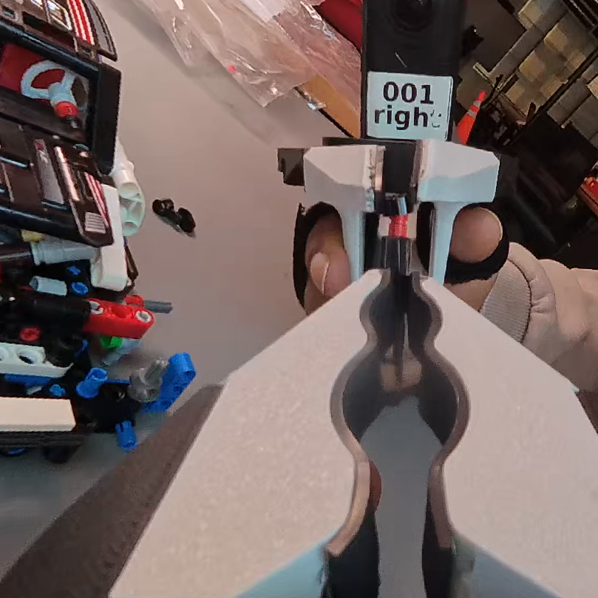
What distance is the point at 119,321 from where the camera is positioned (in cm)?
20.1

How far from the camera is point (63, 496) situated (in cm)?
17.8

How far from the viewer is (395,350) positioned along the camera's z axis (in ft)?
0.489

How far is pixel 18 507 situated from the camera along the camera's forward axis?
0.553 ft
